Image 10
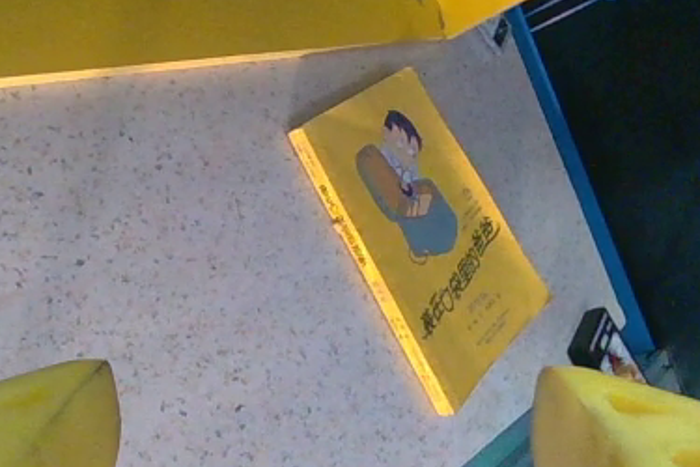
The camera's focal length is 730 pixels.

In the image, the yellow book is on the right.
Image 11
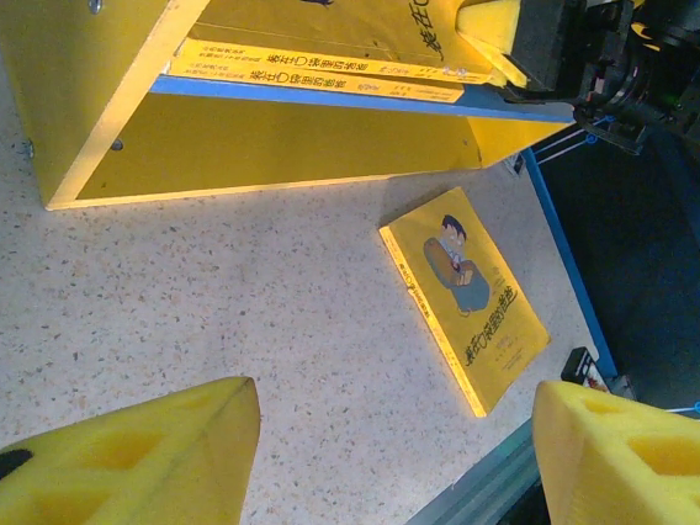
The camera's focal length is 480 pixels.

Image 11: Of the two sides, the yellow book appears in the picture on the left.
